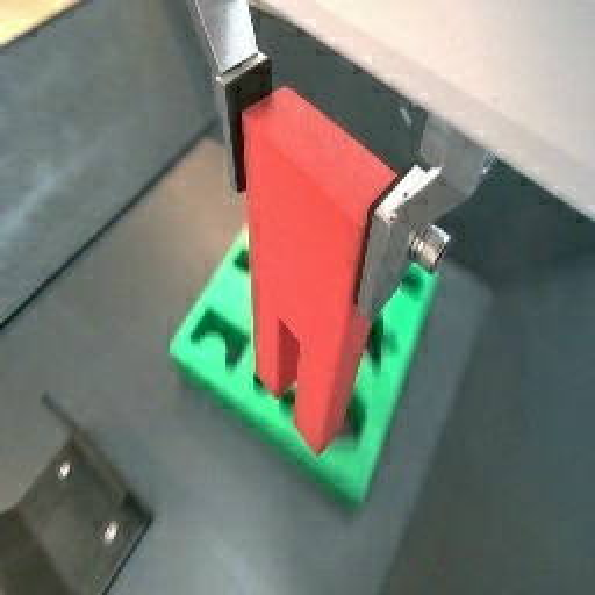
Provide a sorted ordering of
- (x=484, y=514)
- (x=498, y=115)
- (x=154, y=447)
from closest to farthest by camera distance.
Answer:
(x=498, y=115) → (x=484, y=514) → (x=154, y=447)

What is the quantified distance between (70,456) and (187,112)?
17.01 inches

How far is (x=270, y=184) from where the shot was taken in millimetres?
142

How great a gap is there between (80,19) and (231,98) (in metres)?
0.555

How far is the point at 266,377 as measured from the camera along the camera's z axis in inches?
9.38

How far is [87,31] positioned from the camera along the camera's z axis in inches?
21.10

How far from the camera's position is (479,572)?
0.941 ft

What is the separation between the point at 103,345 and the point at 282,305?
360mm

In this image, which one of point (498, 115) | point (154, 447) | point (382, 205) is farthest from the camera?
point (154, 447)

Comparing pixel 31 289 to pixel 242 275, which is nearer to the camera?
pixel 242 275

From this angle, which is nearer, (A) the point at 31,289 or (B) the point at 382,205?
(B) the point at 382,205

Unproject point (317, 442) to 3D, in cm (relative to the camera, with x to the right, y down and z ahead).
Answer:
(1.6, 6.5, 21.4)

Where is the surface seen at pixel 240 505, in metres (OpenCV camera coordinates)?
(-0.051, 0.160, 0.370)

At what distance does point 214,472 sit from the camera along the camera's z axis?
15.10 inches

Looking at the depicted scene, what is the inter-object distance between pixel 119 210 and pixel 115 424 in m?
0.253

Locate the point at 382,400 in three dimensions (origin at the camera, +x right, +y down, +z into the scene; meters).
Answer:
(0.092, 0.078, 0.364)

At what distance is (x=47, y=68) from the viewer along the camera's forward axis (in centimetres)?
50.6

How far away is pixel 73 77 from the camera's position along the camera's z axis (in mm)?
522

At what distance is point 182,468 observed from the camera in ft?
1.267

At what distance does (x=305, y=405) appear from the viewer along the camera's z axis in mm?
206

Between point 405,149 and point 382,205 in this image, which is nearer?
point 382,205

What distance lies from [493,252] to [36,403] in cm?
57.0

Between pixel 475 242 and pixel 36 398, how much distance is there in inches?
21.91
